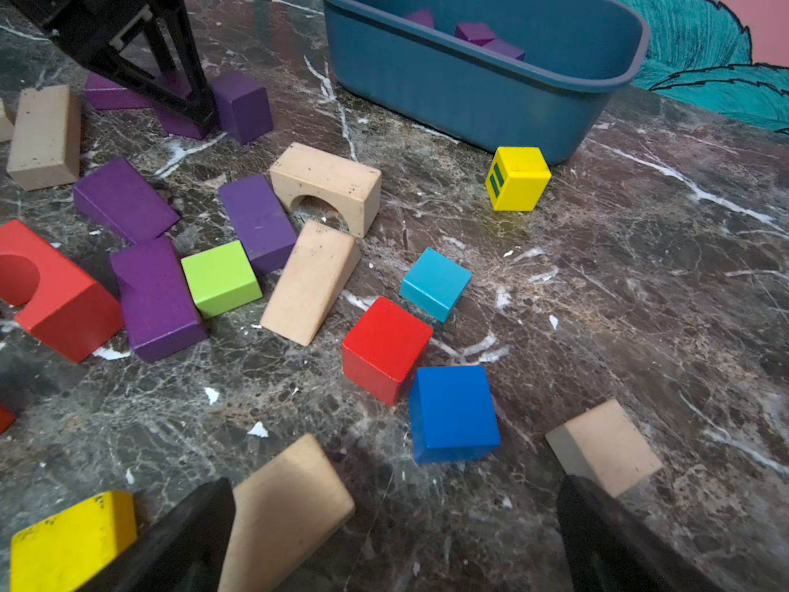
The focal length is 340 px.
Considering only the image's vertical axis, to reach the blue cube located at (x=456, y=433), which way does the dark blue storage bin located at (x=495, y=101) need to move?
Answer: Down.
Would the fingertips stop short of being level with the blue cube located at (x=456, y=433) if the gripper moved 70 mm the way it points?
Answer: No.
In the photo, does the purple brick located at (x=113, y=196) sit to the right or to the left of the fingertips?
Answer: Left.
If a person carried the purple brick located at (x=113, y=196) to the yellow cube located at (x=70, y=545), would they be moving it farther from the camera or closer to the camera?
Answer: Closer.
